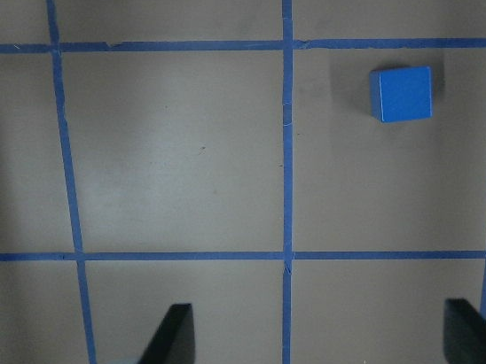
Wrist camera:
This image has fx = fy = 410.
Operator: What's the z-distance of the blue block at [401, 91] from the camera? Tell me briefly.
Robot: The blue block at [401, 91] appears at a camera distance of 389 mm.
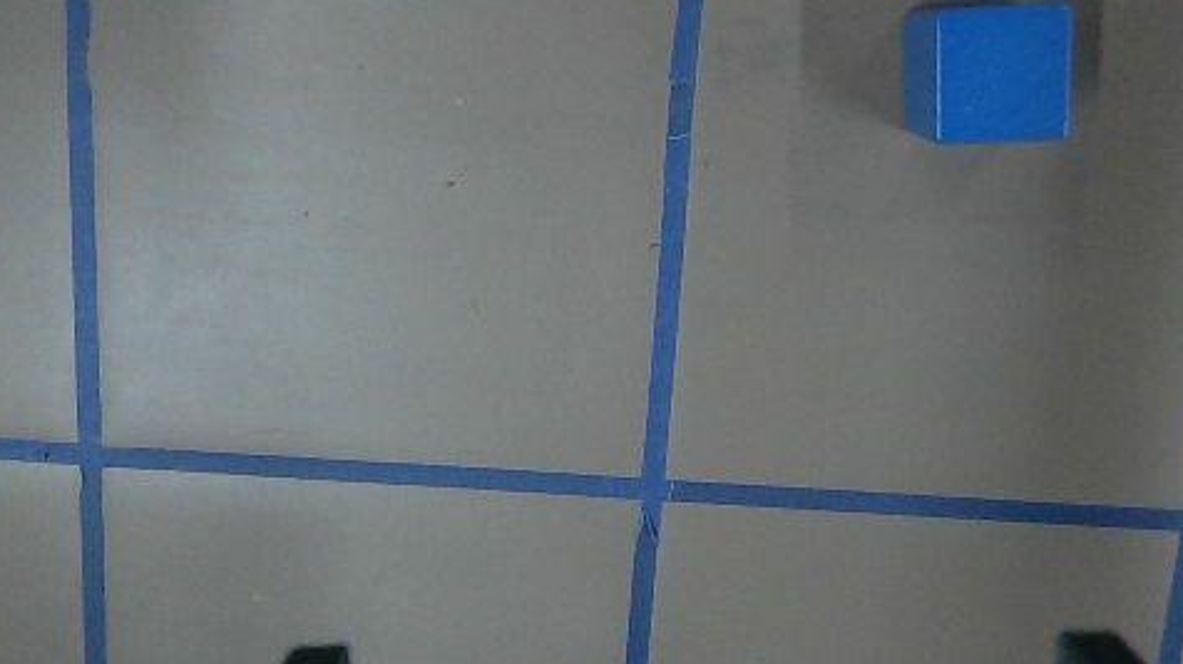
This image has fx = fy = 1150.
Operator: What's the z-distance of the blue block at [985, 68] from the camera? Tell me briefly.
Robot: The blue block at [985, 68] appears at a camera distance of 415 mm.
